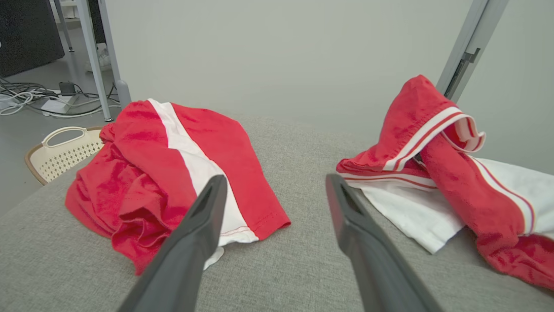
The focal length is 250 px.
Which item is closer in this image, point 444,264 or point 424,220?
point 444,264

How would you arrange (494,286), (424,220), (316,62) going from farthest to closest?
(316,62) → (424,220) → (494,286)

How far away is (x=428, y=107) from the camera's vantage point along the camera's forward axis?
0.241 m

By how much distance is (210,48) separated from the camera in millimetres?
732

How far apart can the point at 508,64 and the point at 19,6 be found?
2.171 m

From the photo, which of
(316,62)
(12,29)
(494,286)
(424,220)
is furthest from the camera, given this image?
(12,29)

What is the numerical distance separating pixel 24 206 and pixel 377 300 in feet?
1.108

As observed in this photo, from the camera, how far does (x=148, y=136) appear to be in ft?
0.999

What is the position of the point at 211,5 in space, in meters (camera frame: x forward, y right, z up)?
(0.669, -0.171, 0.399)

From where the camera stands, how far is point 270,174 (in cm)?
29.1

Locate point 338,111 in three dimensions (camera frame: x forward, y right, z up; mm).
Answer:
(739, 184, 133)

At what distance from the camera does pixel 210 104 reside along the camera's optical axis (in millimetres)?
826

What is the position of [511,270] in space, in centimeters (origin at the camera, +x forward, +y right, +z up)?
(19.7, 20.0, -9.8)

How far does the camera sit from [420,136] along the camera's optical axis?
235 mm

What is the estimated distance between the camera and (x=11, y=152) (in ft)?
3.043

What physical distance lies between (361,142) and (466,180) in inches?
7.51

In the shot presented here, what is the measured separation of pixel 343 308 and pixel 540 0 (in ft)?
2.492

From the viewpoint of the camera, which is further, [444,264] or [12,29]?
[12,29]

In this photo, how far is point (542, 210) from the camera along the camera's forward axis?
210mm

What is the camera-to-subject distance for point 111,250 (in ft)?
0.647

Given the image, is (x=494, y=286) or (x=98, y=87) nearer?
(x=494, y=286)

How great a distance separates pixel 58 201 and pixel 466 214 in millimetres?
389

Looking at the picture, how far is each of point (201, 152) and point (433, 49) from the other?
2.020ft
